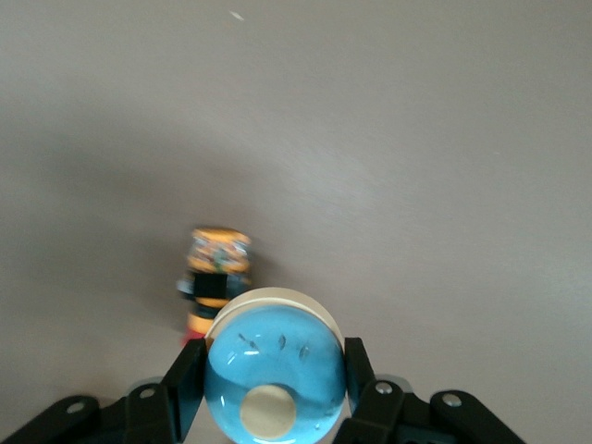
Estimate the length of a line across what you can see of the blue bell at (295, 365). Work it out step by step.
Real size ≈ 5.3 cm
Edge pixels: (205, 365), (344, 365)
Size in pixels = 344 - 205 = 139 px
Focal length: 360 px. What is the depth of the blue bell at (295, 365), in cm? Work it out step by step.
Depth = focal length · real size / size in pixels = 360 · 5.3 / 139 = 13.7 cm
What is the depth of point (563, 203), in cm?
26.9
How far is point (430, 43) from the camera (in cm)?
23.8
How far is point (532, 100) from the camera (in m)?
0.254
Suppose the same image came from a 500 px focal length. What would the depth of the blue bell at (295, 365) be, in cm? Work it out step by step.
Depth = focal length · real size / size in pixels = 500 · 5.3 / 139 = 19.1 cm
